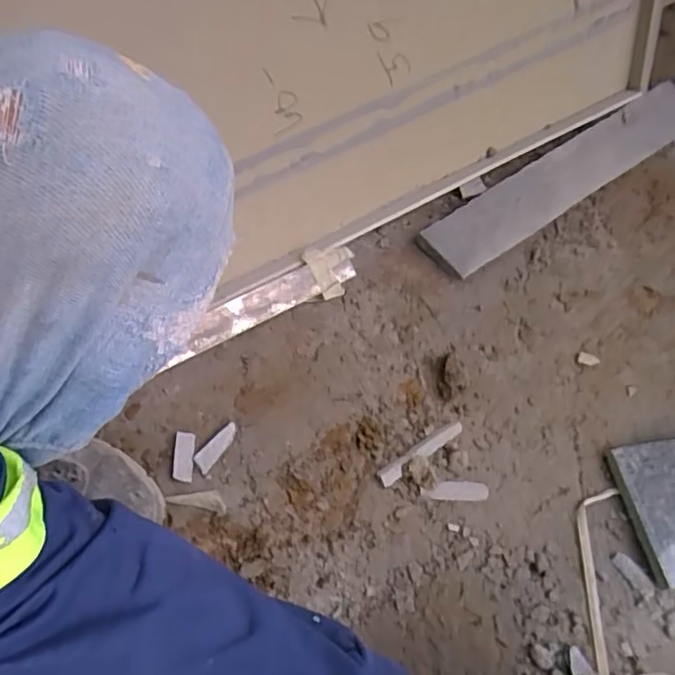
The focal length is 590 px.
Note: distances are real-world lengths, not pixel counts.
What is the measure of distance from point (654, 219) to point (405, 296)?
348 millimetres

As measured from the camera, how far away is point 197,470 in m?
0.62

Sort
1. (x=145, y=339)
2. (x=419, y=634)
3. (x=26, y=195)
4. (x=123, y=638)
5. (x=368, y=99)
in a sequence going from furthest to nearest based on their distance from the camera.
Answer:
(x=368, y=99)
(x=419, y=634)
(x=123, y=638)
(x=145, y=339)
(x=26, y=195)

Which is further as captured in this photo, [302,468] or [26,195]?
[302,468]

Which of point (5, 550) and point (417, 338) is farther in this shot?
point (417, 338)

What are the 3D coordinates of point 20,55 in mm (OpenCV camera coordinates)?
(-106, -95, 189)

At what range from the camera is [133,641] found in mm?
276

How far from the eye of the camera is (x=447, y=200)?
77.8 cm

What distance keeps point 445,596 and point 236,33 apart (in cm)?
57.6

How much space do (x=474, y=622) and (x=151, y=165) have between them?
0.54 m

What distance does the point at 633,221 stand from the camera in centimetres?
78.6

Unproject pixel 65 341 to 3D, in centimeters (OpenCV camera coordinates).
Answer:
(-10.6, 0.1, 22.4)

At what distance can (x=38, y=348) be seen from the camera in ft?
0.71

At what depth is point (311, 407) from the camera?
2.149ft

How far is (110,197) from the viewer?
0.19 m

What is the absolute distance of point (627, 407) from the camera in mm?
695

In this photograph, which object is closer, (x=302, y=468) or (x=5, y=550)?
(x=5, y=550)

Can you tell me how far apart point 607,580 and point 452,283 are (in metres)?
0.35

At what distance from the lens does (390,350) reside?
70.3 cm

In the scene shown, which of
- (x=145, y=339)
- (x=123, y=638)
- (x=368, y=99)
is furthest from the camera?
(x=368, y=99)

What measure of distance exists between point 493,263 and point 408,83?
9.28 inches

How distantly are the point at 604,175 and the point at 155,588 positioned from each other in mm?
751

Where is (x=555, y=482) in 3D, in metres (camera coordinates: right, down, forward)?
(0.230, 0.153, 0.653)
